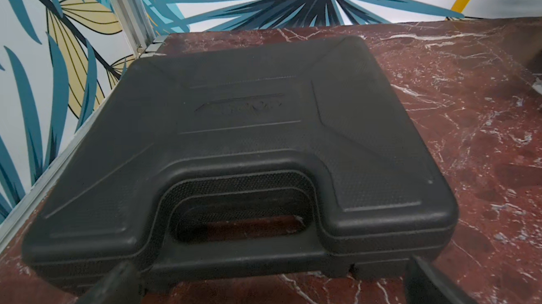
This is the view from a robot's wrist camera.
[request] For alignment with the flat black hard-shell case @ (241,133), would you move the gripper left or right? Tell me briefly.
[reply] Confirmed: left.
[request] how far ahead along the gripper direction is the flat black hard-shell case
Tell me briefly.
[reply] The flat black hard-shell case: 9.4 cm.
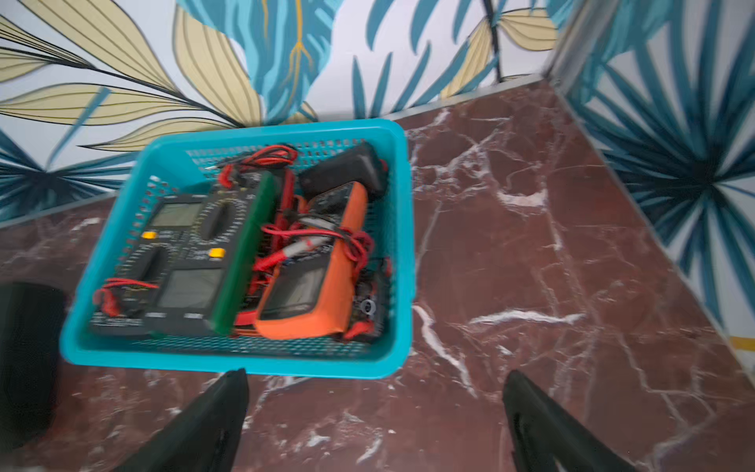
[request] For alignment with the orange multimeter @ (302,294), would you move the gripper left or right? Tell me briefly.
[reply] Confirmed: left.
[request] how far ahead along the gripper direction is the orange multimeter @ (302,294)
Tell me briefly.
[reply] The orange multimeter @ (302,294): 11.5 cm.
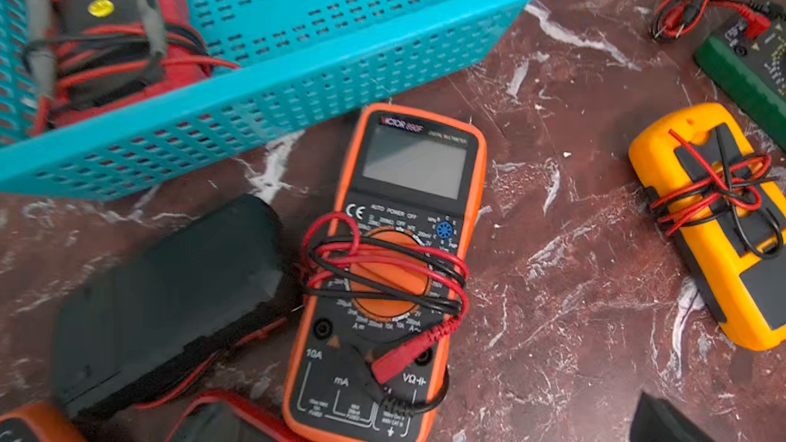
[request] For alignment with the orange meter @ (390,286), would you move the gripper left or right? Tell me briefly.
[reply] Confirmed: left.
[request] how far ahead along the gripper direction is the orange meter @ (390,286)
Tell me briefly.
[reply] The orange meter @ (390,286): 10.3 cm.
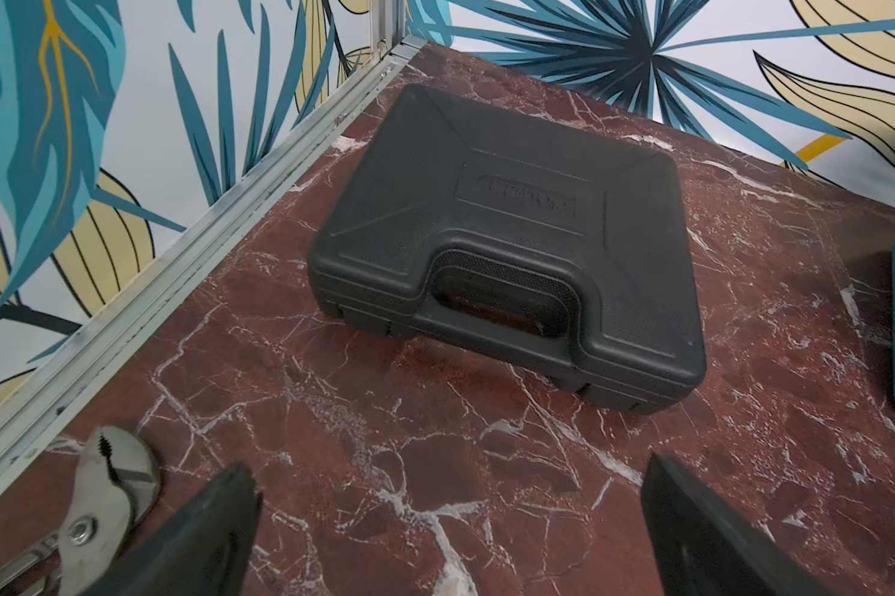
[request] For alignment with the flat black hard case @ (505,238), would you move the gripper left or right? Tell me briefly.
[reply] Confirmed: right.
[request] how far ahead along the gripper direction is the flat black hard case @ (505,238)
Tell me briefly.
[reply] The flat black hard case @ (505,238): 16.0 cm.
